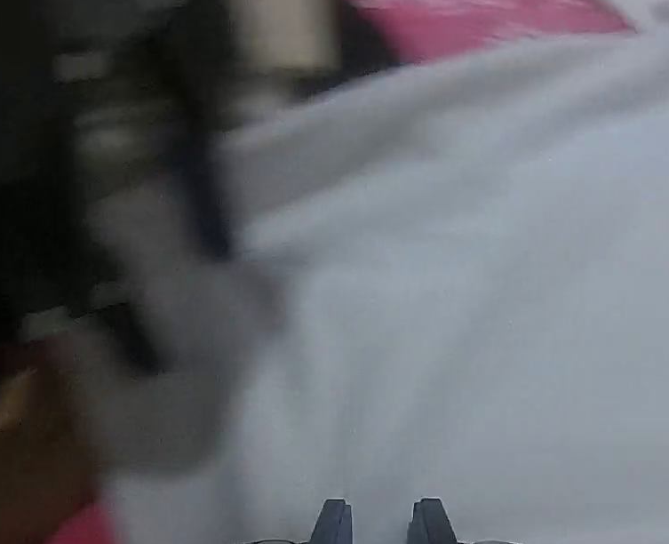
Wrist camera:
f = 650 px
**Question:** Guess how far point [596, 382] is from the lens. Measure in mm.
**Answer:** Somewhere near 180 mm.

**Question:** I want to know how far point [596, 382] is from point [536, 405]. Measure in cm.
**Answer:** I'd say 2.2 cm.

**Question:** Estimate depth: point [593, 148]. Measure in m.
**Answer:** Around 0.270 m.

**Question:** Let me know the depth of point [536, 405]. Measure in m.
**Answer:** That's 0.174 m.

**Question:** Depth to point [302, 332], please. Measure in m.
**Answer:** Approximately 0.193 m.

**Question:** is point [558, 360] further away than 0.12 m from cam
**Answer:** Yes

